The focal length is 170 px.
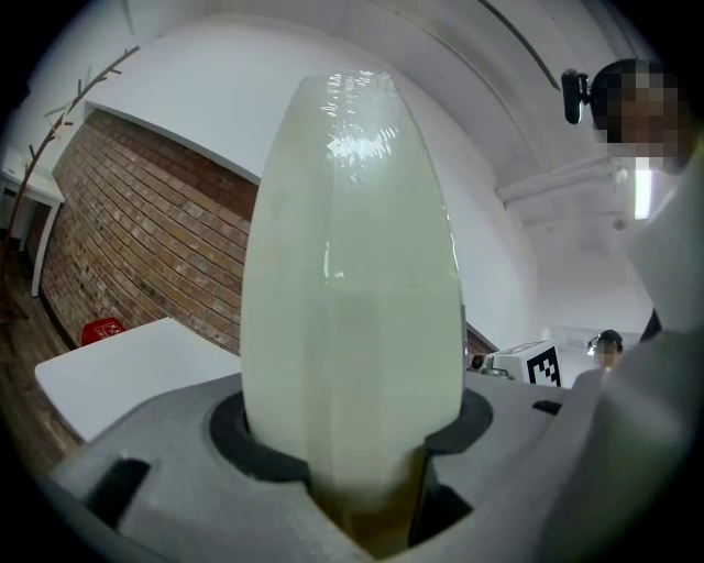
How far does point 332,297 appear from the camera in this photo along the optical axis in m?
0.065

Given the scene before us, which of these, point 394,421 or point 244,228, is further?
point 244,228

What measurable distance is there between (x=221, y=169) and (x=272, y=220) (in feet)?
3.030

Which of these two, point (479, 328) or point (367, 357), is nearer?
point (367, 357)

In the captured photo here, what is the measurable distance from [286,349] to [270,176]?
8.5cm

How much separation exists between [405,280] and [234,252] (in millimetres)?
774

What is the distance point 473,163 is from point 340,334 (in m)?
1.715

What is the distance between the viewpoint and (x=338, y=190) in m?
0.073

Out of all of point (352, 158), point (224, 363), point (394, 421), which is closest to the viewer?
point (394, 421)

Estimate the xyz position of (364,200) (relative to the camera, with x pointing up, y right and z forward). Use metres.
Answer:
(0.037, 0.006, 0.073)

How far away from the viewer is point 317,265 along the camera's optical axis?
6.7cm

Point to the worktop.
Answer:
(122,368)

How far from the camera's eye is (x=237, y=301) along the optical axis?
2.051 feet

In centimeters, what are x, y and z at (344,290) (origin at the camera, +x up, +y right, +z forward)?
(-0.4, -0.2, 6.5)

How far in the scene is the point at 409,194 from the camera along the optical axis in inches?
2.89

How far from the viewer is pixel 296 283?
65 mm

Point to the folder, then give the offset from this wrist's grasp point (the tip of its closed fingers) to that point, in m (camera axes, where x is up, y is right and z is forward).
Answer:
[352,276], offset (0.055, -0.007, -0.044)

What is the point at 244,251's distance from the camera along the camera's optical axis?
0.642 metres

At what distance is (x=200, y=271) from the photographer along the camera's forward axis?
56.8cm
